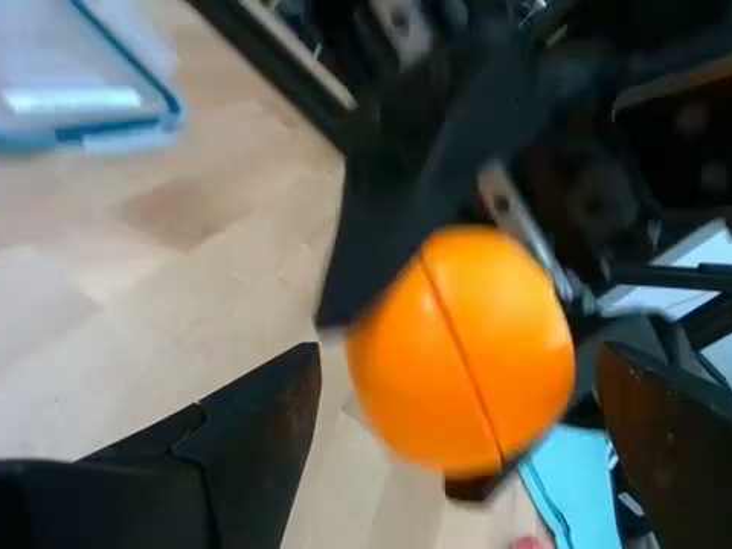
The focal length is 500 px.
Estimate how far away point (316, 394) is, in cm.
10.3
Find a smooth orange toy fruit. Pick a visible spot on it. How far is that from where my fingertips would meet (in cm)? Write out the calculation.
Where the fingertips would meet: pixel (447, 365), depth ≈ 11.0 cm
Smooth orange toy fruit: pixel (459, 348), depth ≈ 10.2 cm
Ahead = object depth - fingertip depth = 10.2 - 11.0 = -0.8 cm
Right of the fingertips ≈ 0.2 cm
Down from the fingertips ≈ -0.5 cm
Total distance = √(ahead² + right² + down²) = √((-0.8)² + 0.2² + (-0.5)²) = 1.0 cm
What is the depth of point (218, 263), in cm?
32.4
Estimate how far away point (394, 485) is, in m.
0.31
